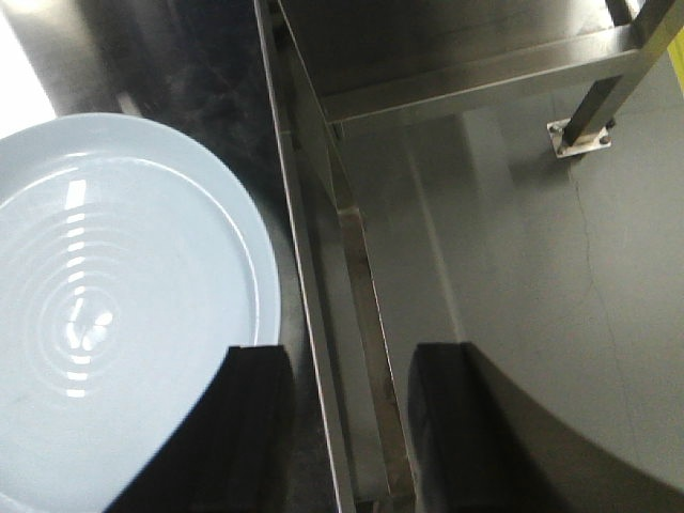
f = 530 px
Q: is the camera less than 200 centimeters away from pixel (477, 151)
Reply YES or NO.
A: YES
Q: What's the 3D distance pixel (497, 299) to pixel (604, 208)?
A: 25.8 centimeters
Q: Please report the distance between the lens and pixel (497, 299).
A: 98.1 centimeters
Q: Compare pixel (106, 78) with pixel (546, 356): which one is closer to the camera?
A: pixel (106, 78)
